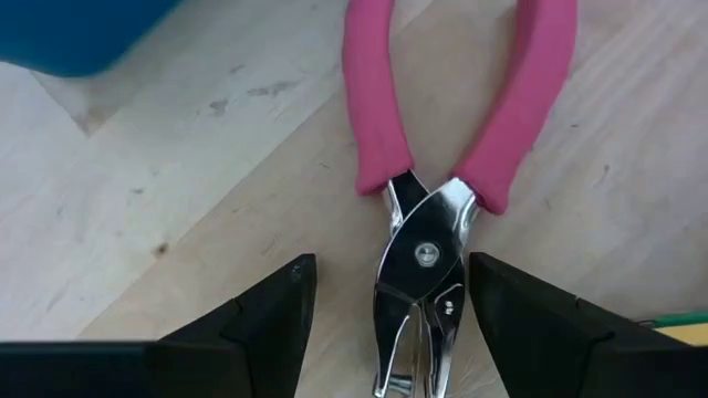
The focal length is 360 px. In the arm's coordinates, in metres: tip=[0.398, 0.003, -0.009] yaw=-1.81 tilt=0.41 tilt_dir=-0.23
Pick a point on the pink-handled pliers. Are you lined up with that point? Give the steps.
Pink-handled pliers: at (426, 239)
Spot straight below the gripper: (390, 265)
Error right in the image ≈ 0.009 m
Error up in the image ≈ 0.008 m
Image right, in the arm's axes = (cos(yaw), sin(yaw)) = (cos(-1.81), sin(-1.81)) = (-0.237, -0.972)
Image up, in the arm's axes = (-sin(yaw), cos(yaw)) = (0.972, -0.237)
Move = error right × image right + error up × image up = 0.009 × (-0.237, -0.972) + 0.008 × (0.972, -0.237) = (0.006, -0.011) m
Target = tip + move = (0.398, 0.003) + (0.006, -0.011) = (0.404, -0.008) m
Length of the move = √(0.006² + (-0.011)²) = 0.013 m
Lined up (within 0.02 m)? 0.013 < 0.02, so yes
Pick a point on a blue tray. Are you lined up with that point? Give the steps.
Blue tray: at (76, 32)
Spot straight below the gripper: (390, 265)
Error right in the image ≈ -0.090 m
Error up in the image ≈ 0.068 m
Image right, in the arm's axes = (cos(yaw), sin(yaw)) = (cos(-1.81), sin(-1.81)) = (-0.237, -0.972)
Image up, in the arm's axes = (-sin(yaw), cos(yaw)) = (0.972, -0.237)
Move = error right × image right + error up × image up = -0.090 × (-0.237, -0.972) + 0.068 × (0.972, -0.237) = (0.087, 0.071) m
Target = tip + move = (0.398, 0.003) + (0.087, 0.071) = (0.485, 0.074) m
Length of the move = √(0.087² + 0.071²) = 0.112 m
Lined up (within 0.02 m)? 0.112 ≥ 0.02, so no
